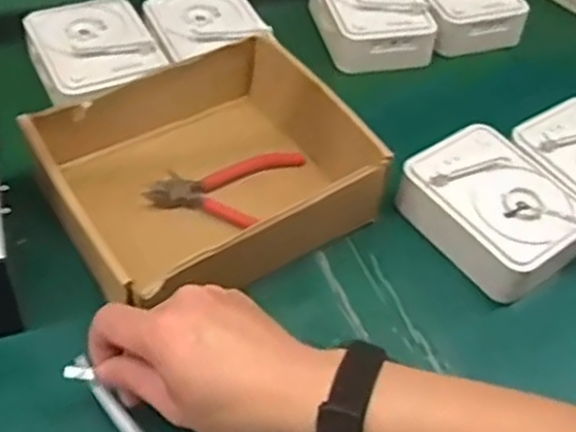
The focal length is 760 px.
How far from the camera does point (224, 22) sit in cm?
70.4

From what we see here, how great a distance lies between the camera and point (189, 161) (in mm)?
610

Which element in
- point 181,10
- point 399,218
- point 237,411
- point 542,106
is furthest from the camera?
point 542,106

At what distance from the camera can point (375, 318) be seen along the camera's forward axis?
0.537 metres

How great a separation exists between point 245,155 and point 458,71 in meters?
0.487

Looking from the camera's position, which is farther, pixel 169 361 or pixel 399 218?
pixel 399 218

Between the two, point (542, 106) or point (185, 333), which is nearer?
point (185, 333)

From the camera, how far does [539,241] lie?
539mm

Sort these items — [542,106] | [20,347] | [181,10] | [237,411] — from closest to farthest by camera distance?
[237,411]
[20,347]
[181,10]
[542,106]

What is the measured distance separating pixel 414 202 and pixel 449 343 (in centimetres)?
11.4

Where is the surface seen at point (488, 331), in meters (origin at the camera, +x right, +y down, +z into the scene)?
(0.143, 0.082, 0.540)

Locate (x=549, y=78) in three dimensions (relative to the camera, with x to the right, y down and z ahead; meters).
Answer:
(0.337, -0.178, 0.973)

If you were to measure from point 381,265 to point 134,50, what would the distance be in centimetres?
28.4

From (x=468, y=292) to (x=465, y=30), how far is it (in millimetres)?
306

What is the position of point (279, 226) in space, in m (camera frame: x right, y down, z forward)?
(-0.006, 0.007, 0.520)

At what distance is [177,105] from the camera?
2.009 feet

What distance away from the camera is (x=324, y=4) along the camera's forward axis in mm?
751

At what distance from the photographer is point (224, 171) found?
1.959 ft

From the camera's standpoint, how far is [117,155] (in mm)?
585

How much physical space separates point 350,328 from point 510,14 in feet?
1.305

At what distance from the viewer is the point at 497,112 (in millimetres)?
1013

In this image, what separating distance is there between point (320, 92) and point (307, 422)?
296 millimetres

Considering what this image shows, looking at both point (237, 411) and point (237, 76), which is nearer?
point (237, 411)
